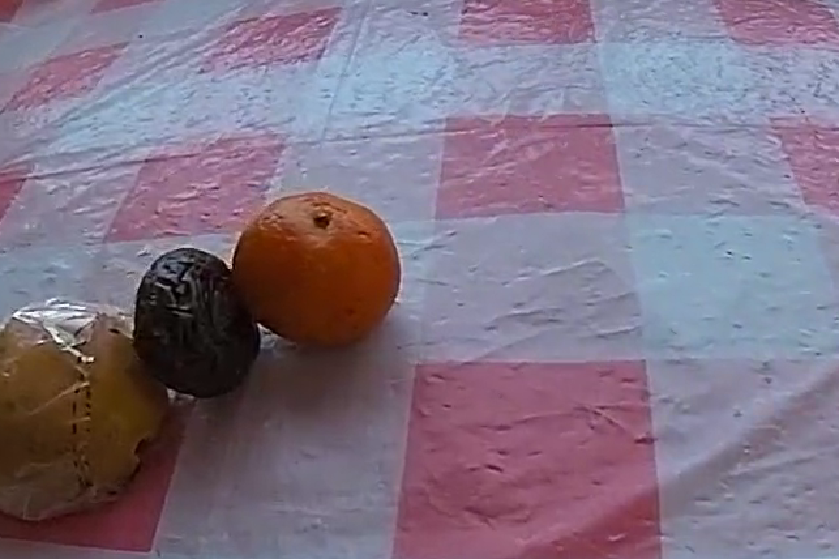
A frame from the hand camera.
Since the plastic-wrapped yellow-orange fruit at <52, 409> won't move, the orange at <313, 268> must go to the left in the image to meet it.
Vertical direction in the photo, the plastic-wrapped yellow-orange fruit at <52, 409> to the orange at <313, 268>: up.
